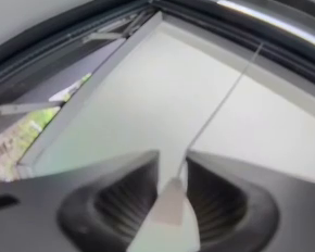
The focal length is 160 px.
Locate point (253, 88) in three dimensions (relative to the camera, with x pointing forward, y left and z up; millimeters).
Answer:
(399, -264, 90)

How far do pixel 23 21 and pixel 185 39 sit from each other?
49.6cm

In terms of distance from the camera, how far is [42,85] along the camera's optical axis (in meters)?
0.452

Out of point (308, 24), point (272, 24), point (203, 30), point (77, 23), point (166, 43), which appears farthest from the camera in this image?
point (308, 24)

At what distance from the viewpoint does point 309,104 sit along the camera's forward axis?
1.110 ft

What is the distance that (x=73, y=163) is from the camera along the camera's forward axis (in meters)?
0.505

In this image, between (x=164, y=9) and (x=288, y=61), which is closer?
(x=288, y=61)

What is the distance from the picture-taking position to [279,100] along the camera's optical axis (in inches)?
14.63

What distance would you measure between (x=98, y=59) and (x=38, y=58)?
0.224 m

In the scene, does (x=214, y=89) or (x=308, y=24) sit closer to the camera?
(x=214, y=89)

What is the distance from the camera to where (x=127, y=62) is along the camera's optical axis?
53.4cm

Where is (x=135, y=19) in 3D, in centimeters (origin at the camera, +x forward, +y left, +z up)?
(46.5, 8.1, 34.7)

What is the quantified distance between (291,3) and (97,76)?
1.091 metres

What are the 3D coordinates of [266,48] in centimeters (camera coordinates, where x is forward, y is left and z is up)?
(31.8, -27.1, 17.5)

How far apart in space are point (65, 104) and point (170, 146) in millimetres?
364

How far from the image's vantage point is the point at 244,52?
0.380 metres

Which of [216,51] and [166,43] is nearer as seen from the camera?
[216,51]

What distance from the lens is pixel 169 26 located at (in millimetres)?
520

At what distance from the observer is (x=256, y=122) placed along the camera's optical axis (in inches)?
15.07

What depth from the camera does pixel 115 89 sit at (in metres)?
0.522

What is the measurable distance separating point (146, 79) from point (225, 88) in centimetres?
24.2

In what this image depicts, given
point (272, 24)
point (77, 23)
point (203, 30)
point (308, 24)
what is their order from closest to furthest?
point (272, 24), point (77, 23), point (203, 30), point (308, 24)

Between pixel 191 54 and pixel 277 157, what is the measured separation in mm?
380
